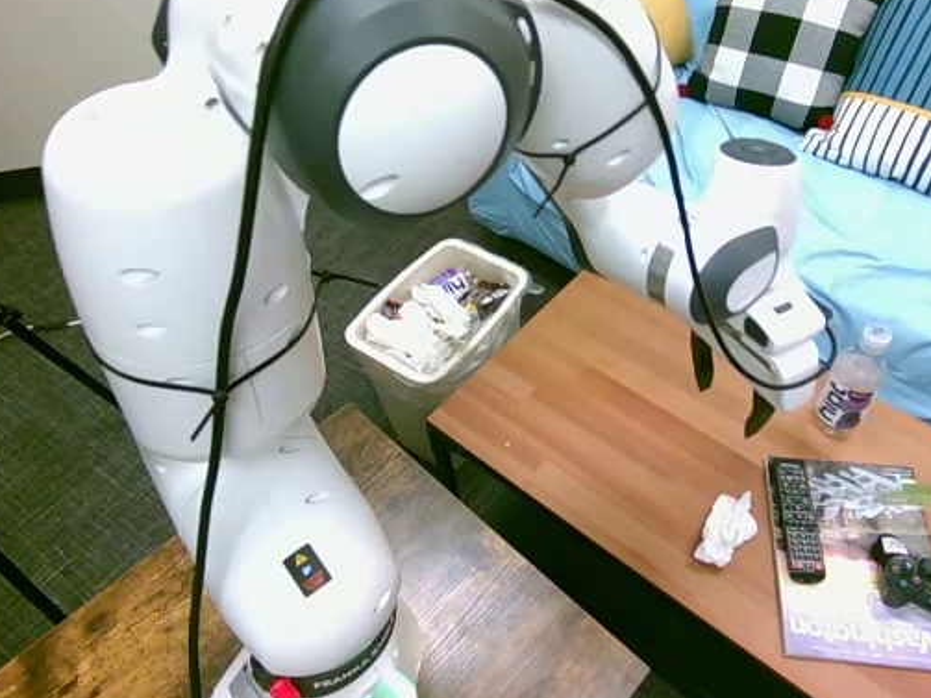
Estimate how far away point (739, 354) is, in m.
0.76
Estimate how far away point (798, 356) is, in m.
0.69
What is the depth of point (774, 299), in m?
0.69
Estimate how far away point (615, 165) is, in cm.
43.1
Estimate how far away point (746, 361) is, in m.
0.75
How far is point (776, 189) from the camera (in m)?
0.62
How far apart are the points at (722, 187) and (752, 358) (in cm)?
20.8
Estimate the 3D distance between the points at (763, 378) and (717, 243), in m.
0.21
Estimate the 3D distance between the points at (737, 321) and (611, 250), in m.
0.16
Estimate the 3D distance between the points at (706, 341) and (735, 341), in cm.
7.6
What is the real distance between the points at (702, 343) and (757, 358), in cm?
11.4
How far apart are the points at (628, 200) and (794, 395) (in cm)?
25.7
